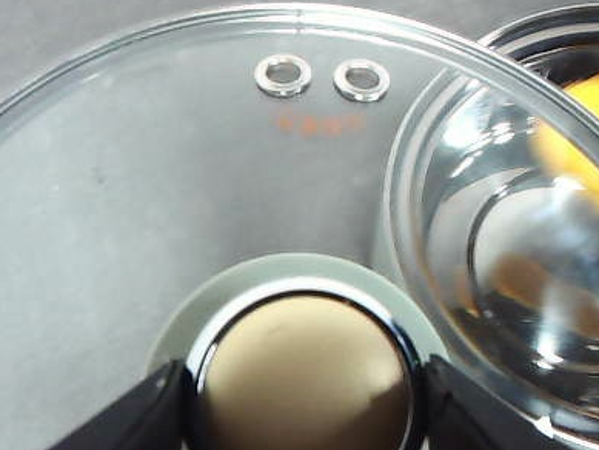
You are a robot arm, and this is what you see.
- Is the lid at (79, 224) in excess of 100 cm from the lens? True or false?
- False
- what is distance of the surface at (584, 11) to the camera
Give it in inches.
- Approximately 15.1 in
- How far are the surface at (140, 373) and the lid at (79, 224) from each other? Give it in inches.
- Approximately 5.0 in
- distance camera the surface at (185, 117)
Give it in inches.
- Approximately 21.6 in
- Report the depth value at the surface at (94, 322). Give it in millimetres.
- Approximately 495 mm
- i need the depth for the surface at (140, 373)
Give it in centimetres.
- Approximately 47.7 cm
